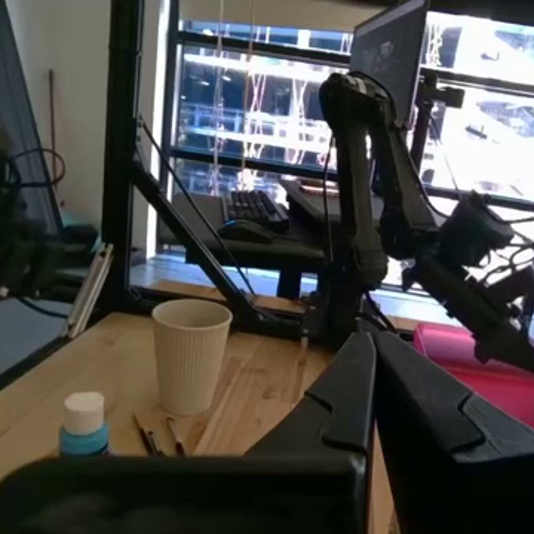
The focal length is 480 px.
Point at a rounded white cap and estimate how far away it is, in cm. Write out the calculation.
Pixel: (82, 423)
Opposite edges: (83, 393), (83, 435)
Size in pixels = 435 - 393 = 42 px
Physical size ~ 2.9 cm
Distance = focal length * physical size / size in pixels = 480 * 2.9 / 42 = 33.1 cm
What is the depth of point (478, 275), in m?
0.614
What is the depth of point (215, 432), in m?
0.496
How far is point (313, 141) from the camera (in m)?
3.477
